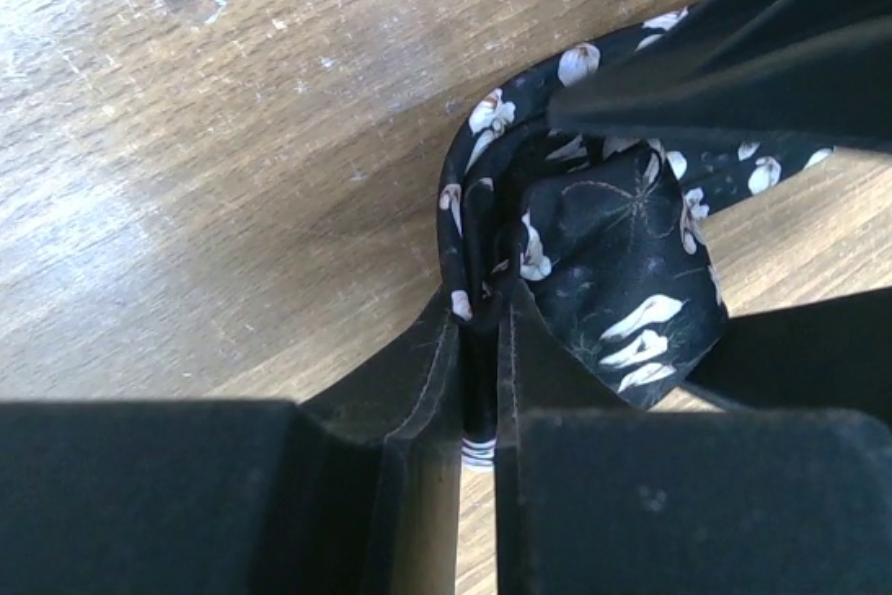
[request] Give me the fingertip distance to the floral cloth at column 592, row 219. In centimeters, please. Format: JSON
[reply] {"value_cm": 3.0}
